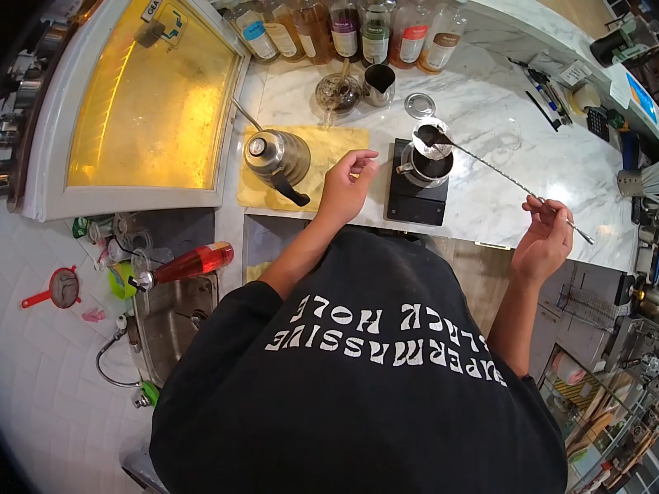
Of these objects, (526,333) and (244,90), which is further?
(244,90)

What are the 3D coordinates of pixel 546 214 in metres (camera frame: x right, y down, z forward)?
(0.290, -0.048, 0.247)

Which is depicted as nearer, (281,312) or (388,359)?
(388,359)

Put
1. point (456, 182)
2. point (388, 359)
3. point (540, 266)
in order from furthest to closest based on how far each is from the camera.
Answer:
point (456, 182), point (540, 266), point (388, 359)

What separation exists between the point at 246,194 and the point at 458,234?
0.522m

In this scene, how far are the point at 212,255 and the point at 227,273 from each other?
0.107 metres

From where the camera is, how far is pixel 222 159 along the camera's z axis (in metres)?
0.550

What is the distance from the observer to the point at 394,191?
52.8cm

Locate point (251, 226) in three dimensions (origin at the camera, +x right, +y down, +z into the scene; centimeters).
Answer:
(-20.8, -5.5, 65.7)

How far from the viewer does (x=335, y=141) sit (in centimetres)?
54.9

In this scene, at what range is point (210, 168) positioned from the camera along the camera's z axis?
0.524 m

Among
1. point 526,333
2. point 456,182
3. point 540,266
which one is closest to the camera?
point 540,266

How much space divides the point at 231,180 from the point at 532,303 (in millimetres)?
677

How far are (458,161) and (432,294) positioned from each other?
390 millimetres

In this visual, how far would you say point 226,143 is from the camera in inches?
21.66

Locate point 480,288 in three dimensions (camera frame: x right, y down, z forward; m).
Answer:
(0.932, 0.253, 1.353)

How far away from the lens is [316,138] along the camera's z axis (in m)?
0.551

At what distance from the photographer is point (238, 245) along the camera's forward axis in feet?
2.037

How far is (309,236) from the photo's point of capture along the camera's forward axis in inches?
15.69

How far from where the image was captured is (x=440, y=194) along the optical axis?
51.1 cm

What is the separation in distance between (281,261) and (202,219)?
344mm

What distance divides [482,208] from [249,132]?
606 mm

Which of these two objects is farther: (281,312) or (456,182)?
(456,182)
